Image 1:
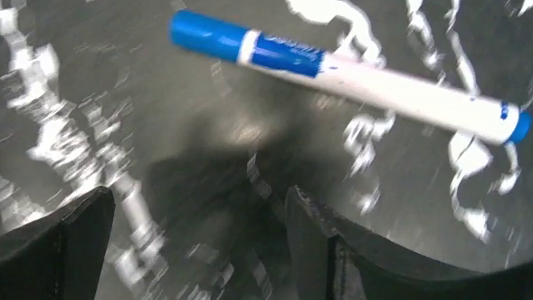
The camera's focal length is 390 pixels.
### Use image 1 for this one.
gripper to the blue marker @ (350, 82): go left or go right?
right

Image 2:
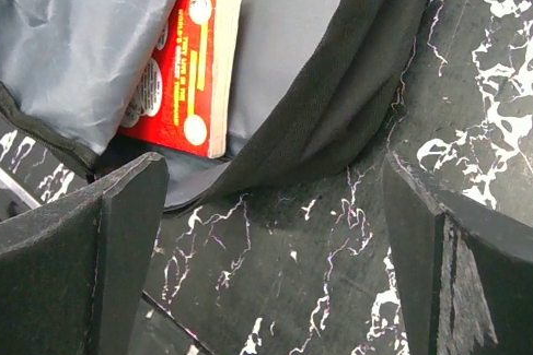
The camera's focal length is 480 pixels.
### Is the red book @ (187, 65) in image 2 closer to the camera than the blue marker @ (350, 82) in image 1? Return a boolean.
False

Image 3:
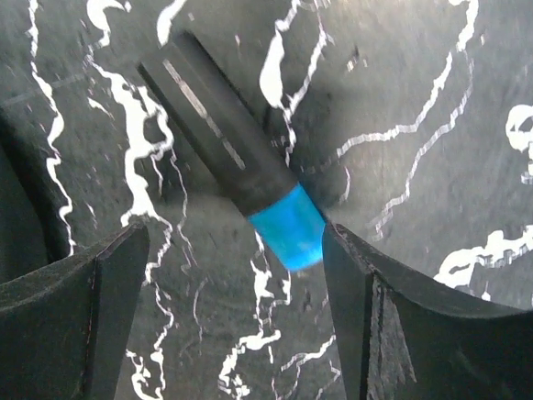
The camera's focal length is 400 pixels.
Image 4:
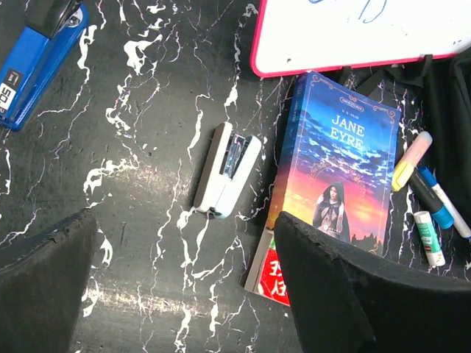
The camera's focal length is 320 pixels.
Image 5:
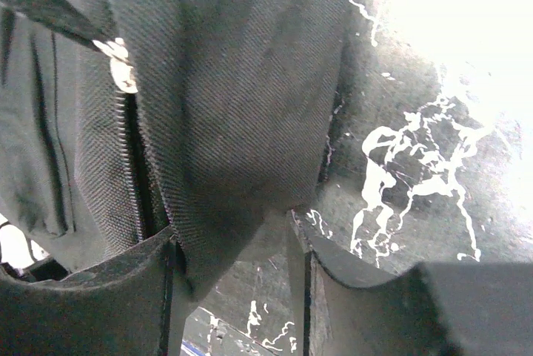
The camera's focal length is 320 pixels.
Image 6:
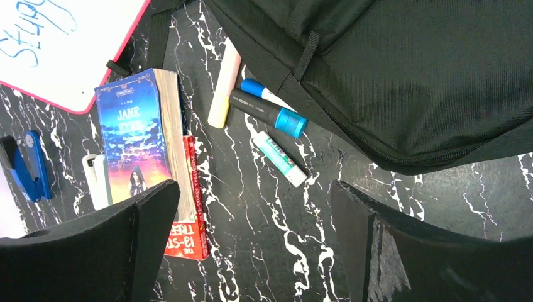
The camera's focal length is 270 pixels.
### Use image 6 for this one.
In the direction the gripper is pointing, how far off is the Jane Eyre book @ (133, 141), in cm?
19.0

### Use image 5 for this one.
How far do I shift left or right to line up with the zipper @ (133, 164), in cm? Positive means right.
-3.7

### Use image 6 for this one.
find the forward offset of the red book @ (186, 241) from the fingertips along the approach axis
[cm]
9.0

